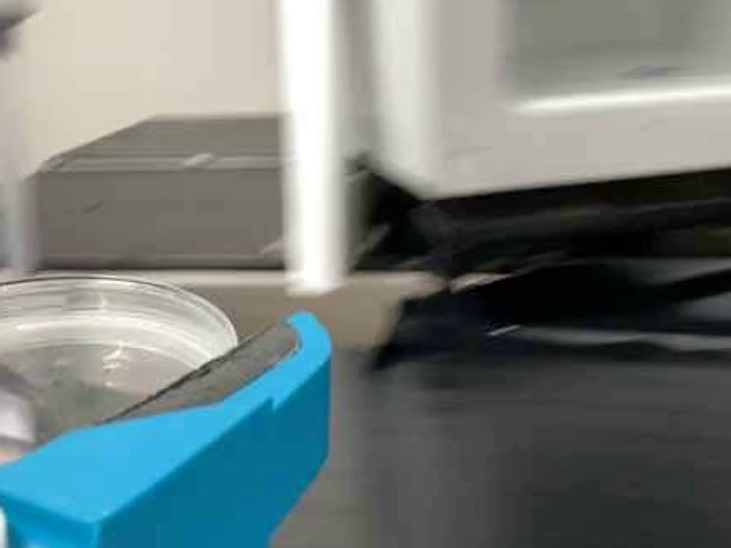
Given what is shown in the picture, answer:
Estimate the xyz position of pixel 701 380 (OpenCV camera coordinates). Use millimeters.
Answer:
(110, 35, 249)

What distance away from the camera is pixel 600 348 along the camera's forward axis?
274 millimetres

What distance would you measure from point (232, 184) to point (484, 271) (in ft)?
0.849

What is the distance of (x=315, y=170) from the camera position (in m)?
0.302

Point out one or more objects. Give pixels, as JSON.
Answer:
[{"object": "petri dish", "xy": [88, 357]}]

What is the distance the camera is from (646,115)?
0.290 metres

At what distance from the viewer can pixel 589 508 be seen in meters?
0.191

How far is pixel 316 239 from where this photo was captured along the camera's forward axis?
0.994ft

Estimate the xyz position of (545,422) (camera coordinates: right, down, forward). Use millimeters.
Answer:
(54, 45, 230)

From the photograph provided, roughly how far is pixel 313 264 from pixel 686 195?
6.54 inches

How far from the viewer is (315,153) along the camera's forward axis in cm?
30.2

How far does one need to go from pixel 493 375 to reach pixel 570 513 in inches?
2.84

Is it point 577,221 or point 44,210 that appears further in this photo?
point 44,210

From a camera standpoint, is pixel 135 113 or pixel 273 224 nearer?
pixel 273 224

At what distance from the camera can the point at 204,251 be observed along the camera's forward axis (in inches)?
15.36

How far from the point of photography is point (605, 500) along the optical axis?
19.4cm

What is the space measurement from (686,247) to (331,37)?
0.619 feet

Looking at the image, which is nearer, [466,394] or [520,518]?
[520,518]
